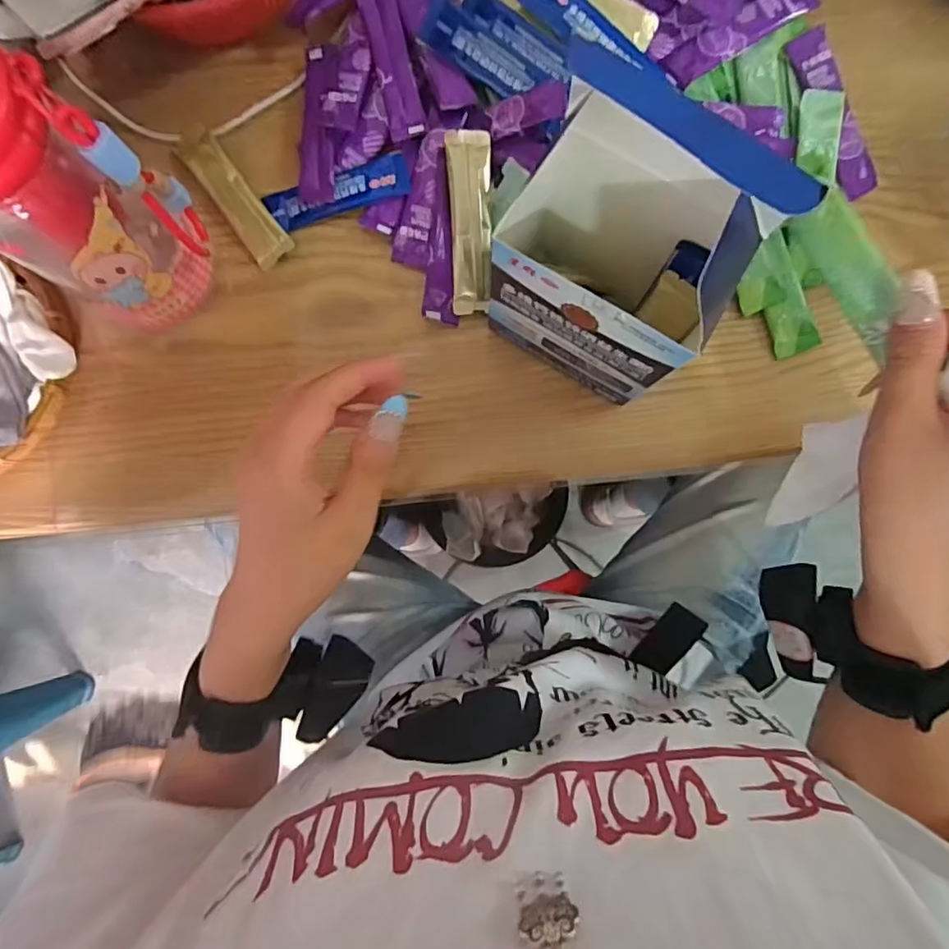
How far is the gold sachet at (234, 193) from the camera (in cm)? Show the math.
Endpoints: (186, 138), (279, 261)
True size ≈ 9.9 cm
Apparent size = √((279 − 186)² + (261 − 138)²) = 154 px
Focal length ≈ 570 px
Depth = focal length × true size ÷ apparent size = 570 × 9.9 ÷ 154 = 36.6 cm
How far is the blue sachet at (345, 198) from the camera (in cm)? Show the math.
Endpoints: (268, 212), (410, 166)
True size ≈ 9.5 cm
Apparent size = √((410 − 268)² + (212 − 166)²) = 149 px
Depth = focal length × true size ÷ apparent size = 570 × 9.5 ÷ 149 = 36.3 cm
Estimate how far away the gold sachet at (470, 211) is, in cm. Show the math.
Endpoints: (467, 130), (475, 313)
True size ≈ 11.3 cm
Apparent size = √((475 − 467)² + (313 − 130)²) = 183 px
Depth = focal length × true size ÷ apparent size = 570 × 11.3 ÷ 183 = 35.2 cm
